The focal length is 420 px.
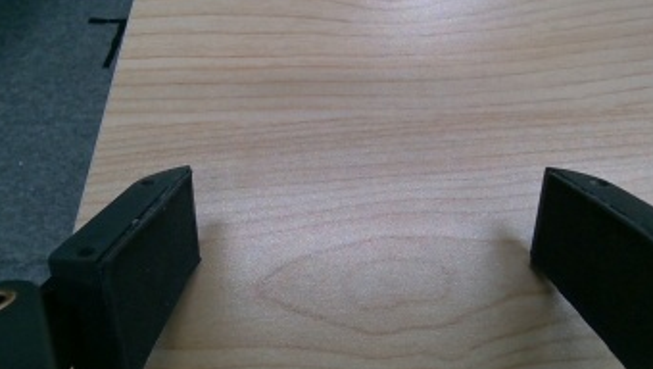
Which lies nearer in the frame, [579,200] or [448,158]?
[579,200]

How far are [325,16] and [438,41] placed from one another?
0.124ft

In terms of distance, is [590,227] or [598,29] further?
[598,29]

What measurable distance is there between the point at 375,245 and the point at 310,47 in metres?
0.067

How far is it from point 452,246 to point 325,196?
34mm

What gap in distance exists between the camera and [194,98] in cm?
12.2

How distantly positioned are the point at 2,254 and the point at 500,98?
3.302ft

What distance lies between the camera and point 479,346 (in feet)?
0.303

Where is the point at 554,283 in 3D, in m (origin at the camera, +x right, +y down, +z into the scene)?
(0.050, 0.022, 0.092)

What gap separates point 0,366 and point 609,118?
5.68 inches

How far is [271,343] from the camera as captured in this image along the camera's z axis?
0.307ft

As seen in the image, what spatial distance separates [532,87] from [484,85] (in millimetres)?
14

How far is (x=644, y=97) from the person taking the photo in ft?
0.397

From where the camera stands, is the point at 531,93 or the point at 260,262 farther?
the point at 531,93

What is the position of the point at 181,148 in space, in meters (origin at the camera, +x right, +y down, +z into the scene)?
(-0.040, -0.010, 0.115)

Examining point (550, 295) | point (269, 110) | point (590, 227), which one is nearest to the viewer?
point (590, 227)

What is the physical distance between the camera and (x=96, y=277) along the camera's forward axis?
0.061 meters

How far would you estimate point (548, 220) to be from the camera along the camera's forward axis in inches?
3.32

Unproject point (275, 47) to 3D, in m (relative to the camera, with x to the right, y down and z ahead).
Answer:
(-0.016, -0.044, 0.130)

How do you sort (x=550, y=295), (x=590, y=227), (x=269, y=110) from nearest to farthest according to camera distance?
(x=590, y=227) → (x=550, y=295) → (x=269, y=110)

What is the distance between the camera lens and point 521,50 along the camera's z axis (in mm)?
129

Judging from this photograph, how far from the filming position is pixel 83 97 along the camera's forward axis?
99.3 centimetres

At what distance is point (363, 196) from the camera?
0.108 m
